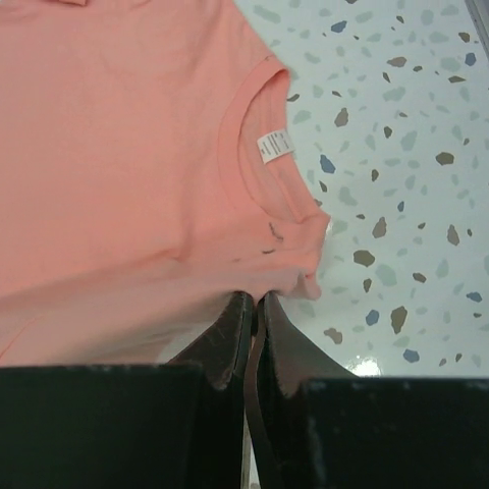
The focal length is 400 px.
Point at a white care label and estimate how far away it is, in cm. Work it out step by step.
Position in the image: (274, 145)
Opposite edges: (260, 151), (289, 138)
Size in pixels = sqrt((289 - 260)^2 + (151 - 138)^2) = 32 px
Actual size ≈ 3.3 cm
Distance = focal length * actual size / size in pixels = 400 * 3.3 / 32 = 41.2 cm
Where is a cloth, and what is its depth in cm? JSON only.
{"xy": [104, 198], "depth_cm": 38.5}
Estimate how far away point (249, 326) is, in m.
0.106
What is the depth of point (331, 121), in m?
0.408
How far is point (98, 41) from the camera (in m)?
0.407
